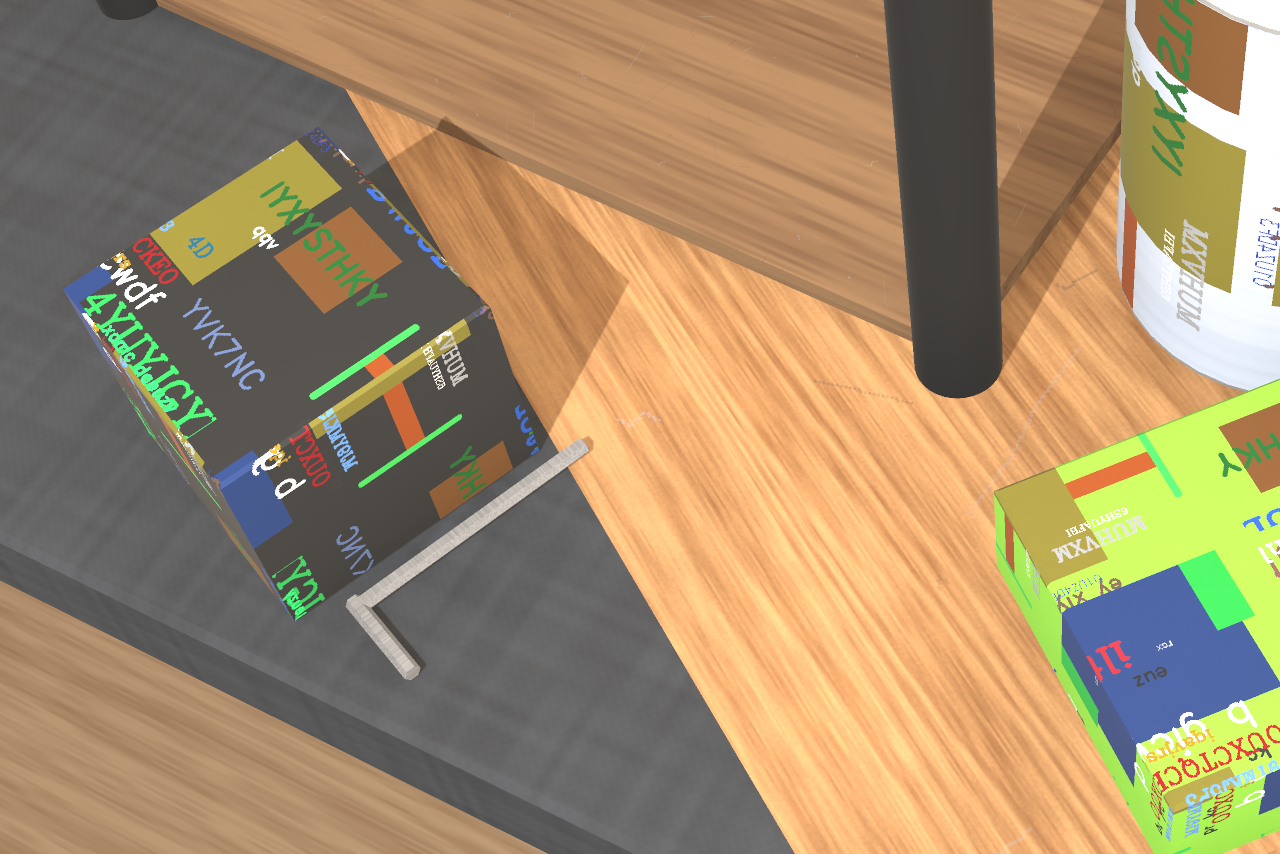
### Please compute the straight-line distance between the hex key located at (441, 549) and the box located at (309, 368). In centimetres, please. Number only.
5.2

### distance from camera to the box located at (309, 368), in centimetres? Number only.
42.4

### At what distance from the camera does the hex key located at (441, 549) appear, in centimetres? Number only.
45.4

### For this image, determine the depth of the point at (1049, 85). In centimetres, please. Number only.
49.6

